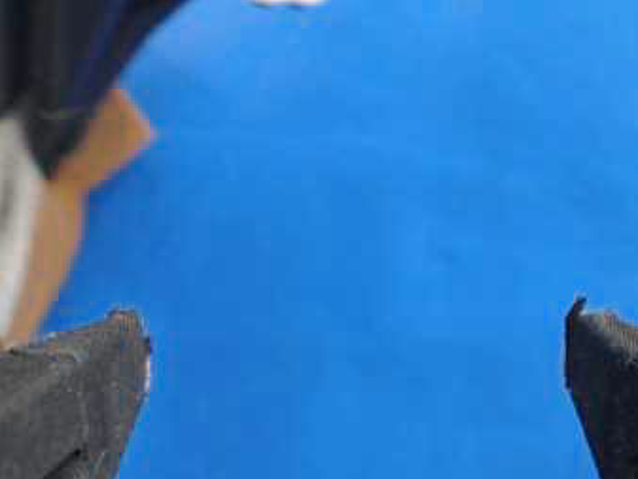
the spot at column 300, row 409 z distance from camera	34.5 centimetres
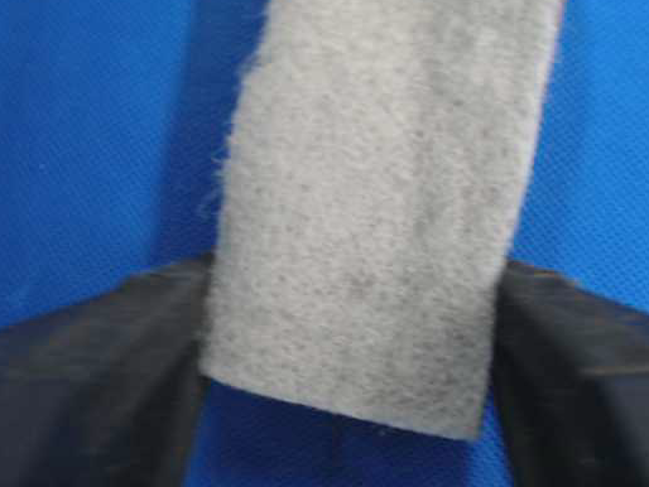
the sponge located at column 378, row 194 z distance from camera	12.6 centimetres
